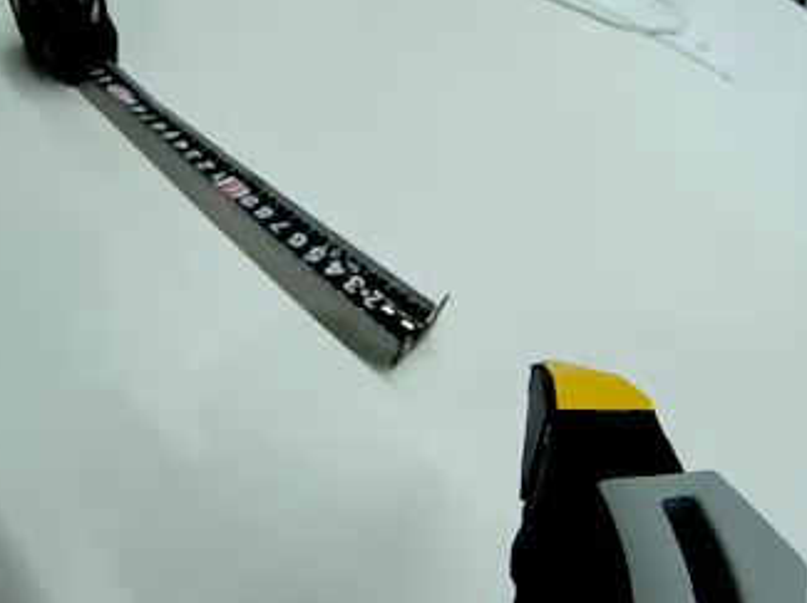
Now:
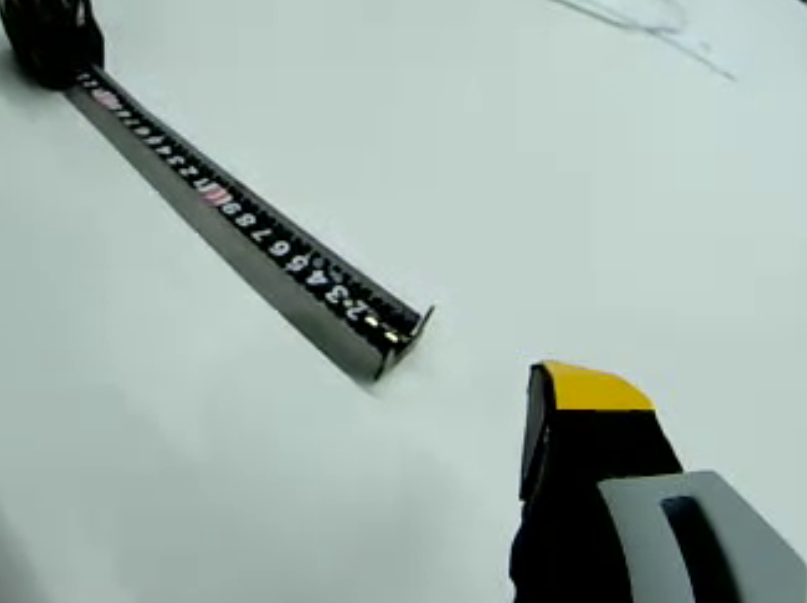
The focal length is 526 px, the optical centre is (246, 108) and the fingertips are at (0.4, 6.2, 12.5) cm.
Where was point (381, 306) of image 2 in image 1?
[397, 295]
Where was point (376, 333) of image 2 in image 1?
[392, 321]
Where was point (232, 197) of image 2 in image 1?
[249, 190]
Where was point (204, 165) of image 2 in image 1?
[221, 159]
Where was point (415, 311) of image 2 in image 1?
[430, 300]
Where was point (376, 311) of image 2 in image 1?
[392, 300]
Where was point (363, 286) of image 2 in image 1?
[379, 276]
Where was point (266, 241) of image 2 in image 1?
[285, 233]
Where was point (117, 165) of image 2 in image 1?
[133, 159]
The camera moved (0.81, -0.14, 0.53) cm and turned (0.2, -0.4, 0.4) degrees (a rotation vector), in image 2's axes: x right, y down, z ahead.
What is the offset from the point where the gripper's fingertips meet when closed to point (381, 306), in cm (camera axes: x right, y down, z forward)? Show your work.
Same point in image 1: (397, 295)
Lens distortion: too large to triangulate
Estimated depth ~ 16.7 cm
Right of the camera ~ 4.6 cm
Down from the camera ~ 6.8 cm
From the fingertips = (right, down, depth) - fingertips = (4.6, 6.8, 16.7) - (0.4, 6.2, 12.5) = (4.2, 0.6, 4.2) cm
Between the fingers? no
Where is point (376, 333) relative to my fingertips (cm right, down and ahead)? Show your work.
Same point in image 1: (392, 321)
Lens distortion: large, but it has little effect on this depth
With the camera's turn undone = (392, 321) rotated by (-0.2, 0.4, -0.4) degrees = (398, 323)
Shift in x = 398 - 376 = 22 px
Pixels from centre = 398 - 246 = 152 px
Depth = (focal length * move right - pixels from centre * move ahead) / shift = (526 * 0.81 - 152 * 0.53) / 22 = (426.06 - 80.56) / 22 = 345.5 / 22 = 15.7 cm
Right of the camera ~ 4.2 cm
Down from the camera ~ 7.4 cm
From the fingertips = (right, down, depth) - fingertips = (4.2, 7.4, 15.7) - (0.4, 6.2, 12.5) = (3.8, 1.2, 3.2) cm
Between the fingers? no
